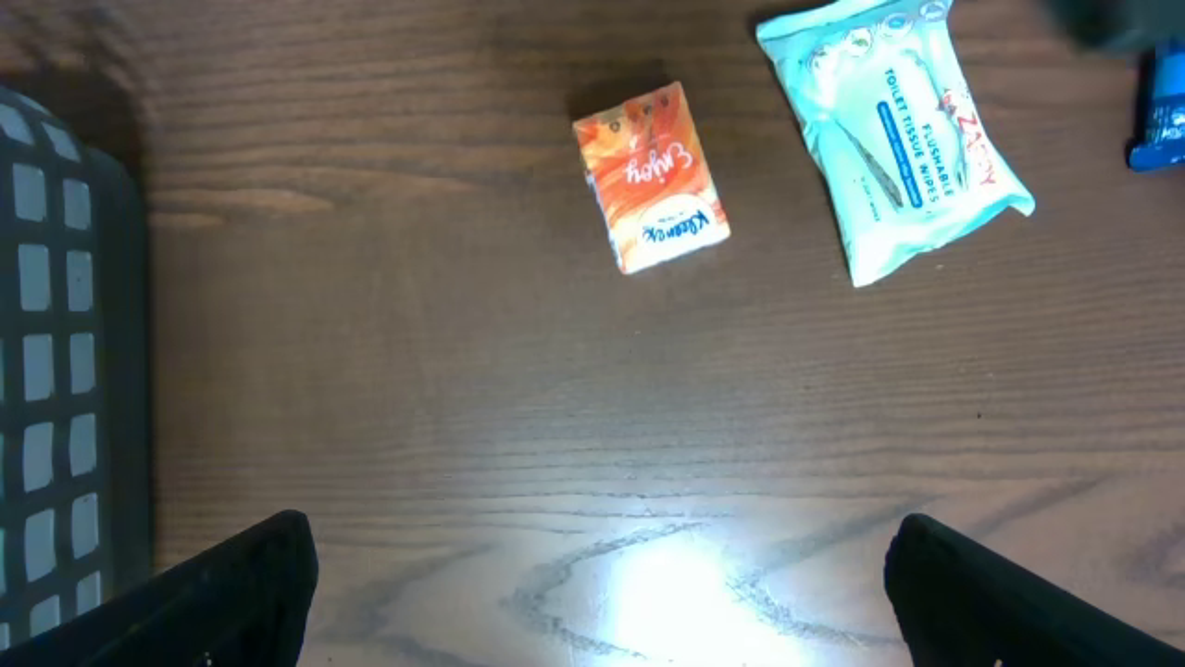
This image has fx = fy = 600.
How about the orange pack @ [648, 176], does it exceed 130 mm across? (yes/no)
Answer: No
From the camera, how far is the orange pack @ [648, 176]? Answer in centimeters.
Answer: Depth: 27.1 cm.
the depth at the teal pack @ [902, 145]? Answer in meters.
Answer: The camera is 0.285 m from the teal pack @ [902, 145].
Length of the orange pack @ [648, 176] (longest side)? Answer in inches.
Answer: It measures roughly 2.9 in.
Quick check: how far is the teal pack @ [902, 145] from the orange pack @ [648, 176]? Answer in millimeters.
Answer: About 125 mm.
